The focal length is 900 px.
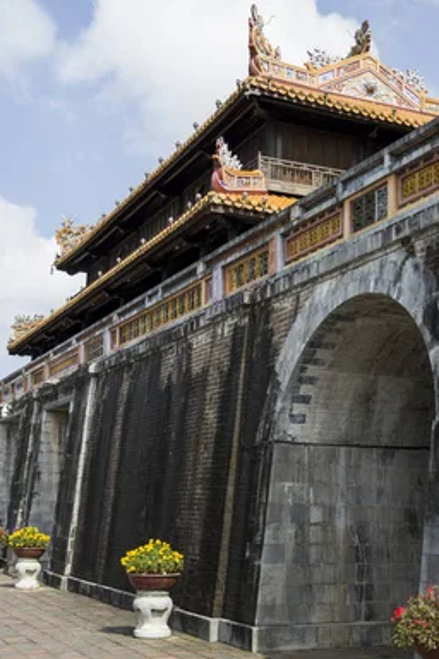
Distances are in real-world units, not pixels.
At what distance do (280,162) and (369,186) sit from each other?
29.2 feet

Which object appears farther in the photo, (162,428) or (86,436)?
(86,436)

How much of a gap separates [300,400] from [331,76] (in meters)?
10.4

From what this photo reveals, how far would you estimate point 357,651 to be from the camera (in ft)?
32.2

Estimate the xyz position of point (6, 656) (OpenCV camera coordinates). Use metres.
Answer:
(-2.17, 3.31, 9.02)

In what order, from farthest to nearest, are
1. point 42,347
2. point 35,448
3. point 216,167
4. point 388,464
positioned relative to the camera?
point 42,347
point 35,448
point 216,167
point 388,464

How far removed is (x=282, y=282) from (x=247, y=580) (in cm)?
350

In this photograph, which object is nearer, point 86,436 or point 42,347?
point 86,436

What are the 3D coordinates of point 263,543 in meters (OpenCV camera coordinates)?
(0.48, 2.37, 9.86)

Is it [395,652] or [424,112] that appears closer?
[395,652]

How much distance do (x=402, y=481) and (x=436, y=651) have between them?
16.5 ft

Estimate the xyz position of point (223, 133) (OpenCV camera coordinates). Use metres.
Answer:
(0.09, -4.16, 19.20)

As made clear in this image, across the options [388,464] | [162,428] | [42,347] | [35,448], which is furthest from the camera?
[42,347]

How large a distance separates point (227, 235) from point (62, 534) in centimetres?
669

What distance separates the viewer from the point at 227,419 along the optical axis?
451 inches

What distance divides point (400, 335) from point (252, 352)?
2.12m

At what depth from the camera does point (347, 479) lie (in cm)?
1033

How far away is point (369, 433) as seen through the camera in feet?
34.2

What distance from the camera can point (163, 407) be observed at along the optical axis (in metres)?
13.8

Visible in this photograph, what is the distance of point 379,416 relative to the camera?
10.4 meters

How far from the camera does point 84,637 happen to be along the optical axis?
1045 cm

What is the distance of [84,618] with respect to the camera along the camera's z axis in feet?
39.9

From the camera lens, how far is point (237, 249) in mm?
12466
